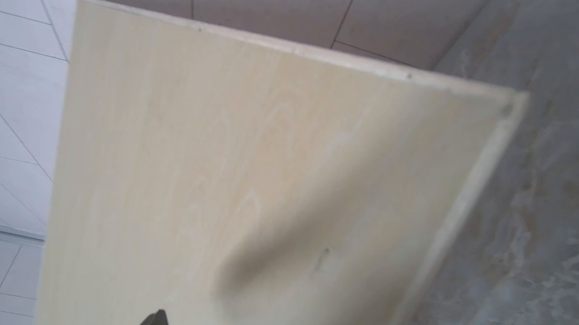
Prompt: Vertically, in the tool's frame, how far is it from the tool tip's line to the board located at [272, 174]?
Response: Up 4.2 cm.

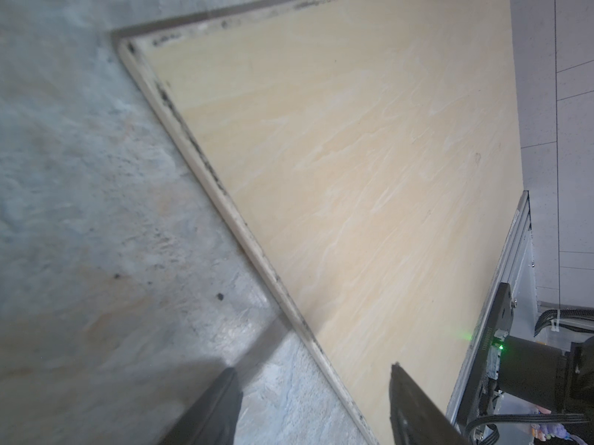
Prompt: Vertically, in the tool's frame, how far is it from the tool tip's line to the board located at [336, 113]?
Response: Up 8.2 cm.

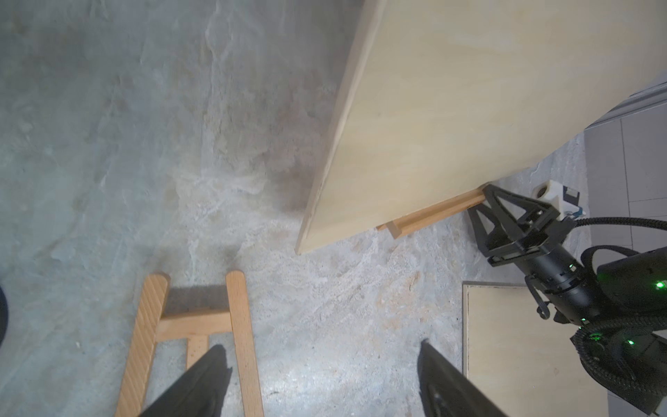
Prompt: Vertically, in the tool's frame, how far is it from the tool tip's line to the board located at [473, 83]?
Response: Up 9.1 cm.

